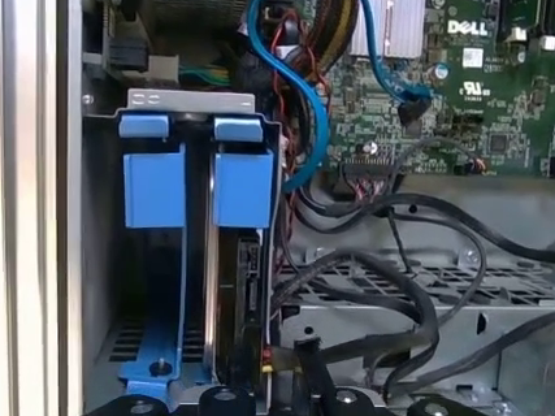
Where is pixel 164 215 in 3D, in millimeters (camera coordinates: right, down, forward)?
(-40, 3, 179)

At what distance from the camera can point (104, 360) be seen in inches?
8.93

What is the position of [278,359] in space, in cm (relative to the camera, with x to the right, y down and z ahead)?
(0.0, 5.6, 19.0)

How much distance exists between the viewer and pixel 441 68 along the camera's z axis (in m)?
0.325

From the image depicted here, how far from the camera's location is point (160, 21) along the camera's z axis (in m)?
0.285

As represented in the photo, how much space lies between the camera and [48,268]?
0.319 metres

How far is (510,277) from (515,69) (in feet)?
0.435

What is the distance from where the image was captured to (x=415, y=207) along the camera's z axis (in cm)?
35.4

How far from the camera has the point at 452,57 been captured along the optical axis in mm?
333

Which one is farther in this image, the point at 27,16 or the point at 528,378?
the point at 27,16

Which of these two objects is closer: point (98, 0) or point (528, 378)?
point (98, 0)

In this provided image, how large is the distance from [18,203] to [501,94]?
0.316m

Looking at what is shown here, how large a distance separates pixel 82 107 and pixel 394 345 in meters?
0.170

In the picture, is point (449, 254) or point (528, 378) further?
point (449, 254)

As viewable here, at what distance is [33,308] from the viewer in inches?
12.60

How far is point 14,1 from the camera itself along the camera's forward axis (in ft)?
0.977

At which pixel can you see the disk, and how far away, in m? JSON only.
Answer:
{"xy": [246, 291], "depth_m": 0.193}

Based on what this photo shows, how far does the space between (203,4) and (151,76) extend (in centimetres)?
5.6

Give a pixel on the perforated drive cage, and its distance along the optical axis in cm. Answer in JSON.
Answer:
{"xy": [477, 336], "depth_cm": 27.1}

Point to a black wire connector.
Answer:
(285,372)
